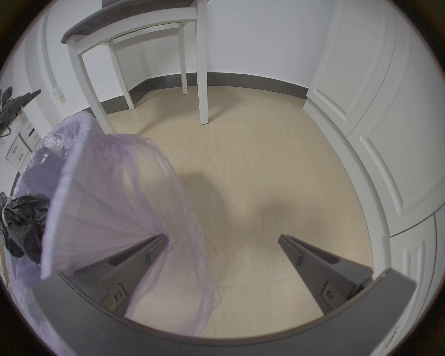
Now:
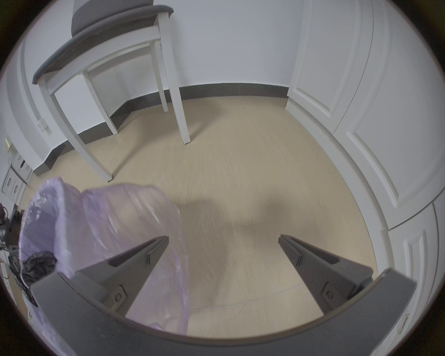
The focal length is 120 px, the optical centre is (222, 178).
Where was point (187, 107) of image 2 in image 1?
[209, 91]
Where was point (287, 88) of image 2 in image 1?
[307, 89]
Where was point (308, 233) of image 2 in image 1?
[314, 226]
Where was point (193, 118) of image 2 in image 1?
[213, 103]
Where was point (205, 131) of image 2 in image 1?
[224, 116]
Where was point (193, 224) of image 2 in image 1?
[204, 199]
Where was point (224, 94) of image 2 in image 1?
[244, 86]
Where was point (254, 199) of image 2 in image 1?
[266, 184]
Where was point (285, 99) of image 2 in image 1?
[303, 99]
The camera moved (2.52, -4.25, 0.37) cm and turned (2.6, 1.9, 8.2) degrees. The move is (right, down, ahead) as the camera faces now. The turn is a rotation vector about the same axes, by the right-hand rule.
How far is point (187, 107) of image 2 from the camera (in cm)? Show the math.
Same point in image 1: (209, 91)
Lens distortion: too large to triangulate
Estimated depth ≈ 63.1 cm
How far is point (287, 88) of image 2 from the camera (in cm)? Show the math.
Same point in image 1: (307, 89)
Lens distortion: too large to triangulate
Estimated depth ≈ 69.0 cm
